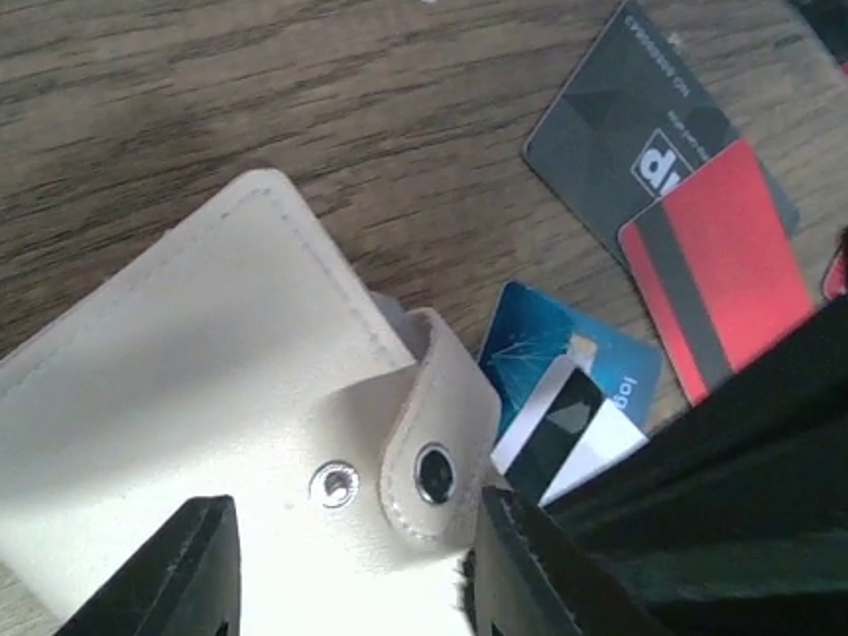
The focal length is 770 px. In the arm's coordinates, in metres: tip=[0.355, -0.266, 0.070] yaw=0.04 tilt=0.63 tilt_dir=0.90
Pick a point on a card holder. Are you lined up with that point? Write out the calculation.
Card holder: pixel (235, 365)
Going straight down, the gripper lands at: (259, 470)
Offset right in the image ≈ -0.004 m
Offset up in the image ≈ 0.018 m
Image right, in the arm's axes = (cos(yaw), sin(yaw)) = (cos(0.04), sin(0.04)) = (0.999, 0.040)
Image up, in the arm's axes = (-sin(yaw), cos(yaw)) = (-0.040, 0.999)
Move = offset right × image right + offset up × image up = -0.004 × (0.999, 0.040) + 0.018 × (-0.040, 0.999) = (-0.005, 0.018) m
Goal = tip + move = (0.355, -0.266) + (-0.005, 0.018) = (0.350, -0.248) m
Distance to move = √((-0.005)² + 0.018²) = 0.019 m
Lined up (within 0.02 m)? 0.019 < 0.02, so yes
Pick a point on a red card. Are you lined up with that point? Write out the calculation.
Red card: pixel (715, 270)
Going straight down, the gripper lands at: (259, 470)
Offset right in the image ≈ 0.133 m
Offset up in the image ≈ 0.035 m
Image right, in the arm's axes = (cos(yaw), sin(yaw)) = (cos(0.04), sin(0.04)) = (0.999, 0.040)
Image up, in the arm's axes = (-sin(yaw), cos(yaw)) = (-0.040, 0.999)
Move = offset right × image right + offset up × image up = 0.133 × (0.999, 0.040) + 0.035 × (-0.040, 0.999) = (0.131, 0.040) m
Goal = tip + move = (0.355, -0.266) + (0.131, 0.040) = (0.486, -0.226) m
Distance to move = √(0.131² + 0.040²) = 0.137 m
Lined up (within 0.02 m)? 0.137 ≥ 0.02, so no
